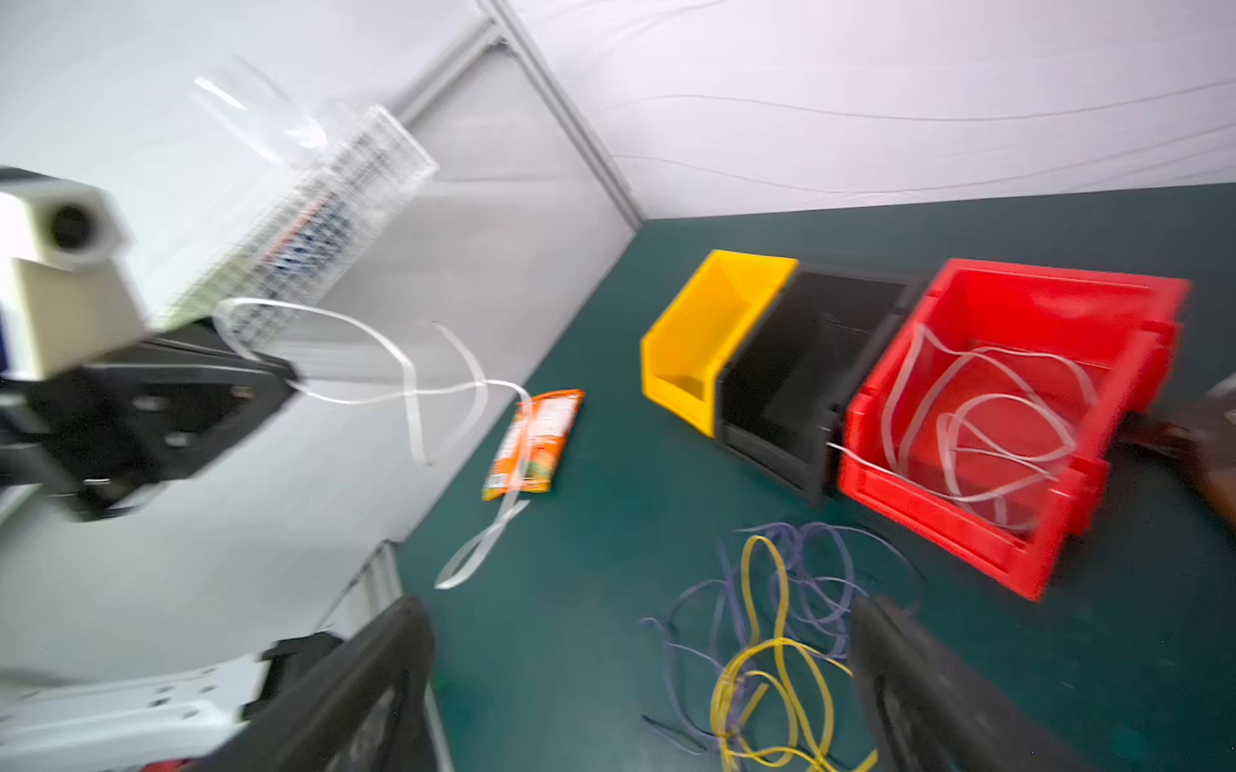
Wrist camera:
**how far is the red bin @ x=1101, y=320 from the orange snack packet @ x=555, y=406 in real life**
55.2 cm.

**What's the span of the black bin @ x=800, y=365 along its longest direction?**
18.6 cm.

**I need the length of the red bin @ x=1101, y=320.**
19.2 cm.

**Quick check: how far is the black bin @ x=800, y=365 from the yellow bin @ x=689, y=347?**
12.7 cm.

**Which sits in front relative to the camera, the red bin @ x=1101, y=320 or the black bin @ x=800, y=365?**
The red bin.

